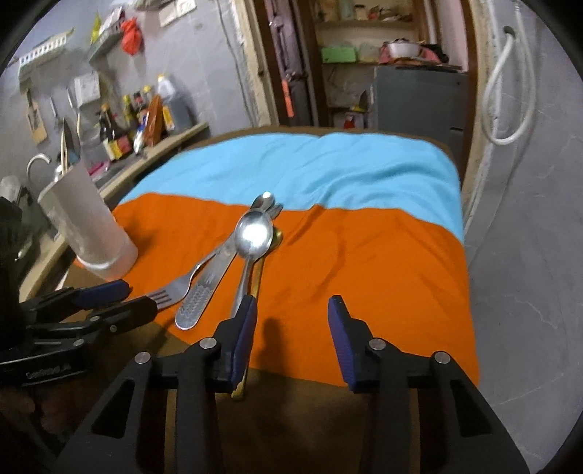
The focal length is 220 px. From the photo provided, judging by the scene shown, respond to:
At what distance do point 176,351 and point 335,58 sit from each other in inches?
72.87

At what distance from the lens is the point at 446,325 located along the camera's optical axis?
0.115 meters

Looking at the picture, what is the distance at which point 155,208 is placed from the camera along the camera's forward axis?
26.6cm

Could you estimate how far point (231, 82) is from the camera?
574 mm

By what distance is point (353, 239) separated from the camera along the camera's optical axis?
182mm

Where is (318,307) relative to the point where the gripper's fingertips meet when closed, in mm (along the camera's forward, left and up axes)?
(15, -18, -6)

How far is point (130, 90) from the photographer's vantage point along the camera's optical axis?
645 mm

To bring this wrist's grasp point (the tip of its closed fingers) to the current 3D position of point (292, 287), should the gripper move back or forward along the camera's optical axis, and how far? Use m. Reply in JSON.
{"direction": "forward", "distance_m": 0.030}

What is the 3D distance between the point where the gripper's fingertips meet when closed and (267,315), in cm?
2.5

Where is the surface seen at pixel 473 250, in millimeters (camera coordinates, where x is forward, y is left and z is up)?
(683, -747, -27)

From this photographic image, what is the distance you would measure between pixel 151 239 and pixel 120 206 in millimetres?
170

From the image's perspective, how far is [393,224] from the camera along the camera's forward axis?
18.4 cm

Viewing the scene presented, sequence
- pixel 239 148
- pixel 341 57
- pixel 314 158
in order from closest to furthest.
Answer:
pixel 314 158, pixel 239 148, pixel 341 57

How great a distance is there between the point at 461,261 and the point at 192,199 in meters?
0.306

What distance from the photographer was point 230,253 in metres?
0.190

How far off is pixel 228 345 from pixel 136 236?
24.3 cm

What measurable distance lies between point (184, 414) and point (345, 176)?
23.9 cm

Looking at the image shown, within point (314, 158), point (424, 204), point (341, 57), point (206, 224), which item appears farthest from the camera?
point (341, 57)

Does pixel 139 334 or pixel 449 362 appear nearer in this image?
pixel 449 362

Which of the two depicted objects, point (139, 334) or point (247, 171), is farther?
point (247, 171)

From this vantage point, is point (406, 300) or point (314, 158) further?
point (314, 158)

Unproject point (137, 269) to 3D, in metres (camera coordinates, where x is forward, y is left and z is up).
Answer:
(0.199, 0.162, -0.027)

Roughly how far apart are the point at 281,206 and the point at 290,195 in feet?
0.055

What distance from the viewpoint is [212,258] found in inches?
7.56

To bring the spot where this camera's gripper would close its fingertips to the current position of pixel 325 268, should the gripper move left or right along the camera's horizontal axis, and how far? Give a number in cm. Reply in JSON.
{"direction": "right", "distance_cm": 2.6}

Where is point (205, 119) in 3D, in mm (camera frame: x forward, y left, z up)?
(700, 311, 462)

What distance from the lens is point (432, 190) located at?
0.202 metres
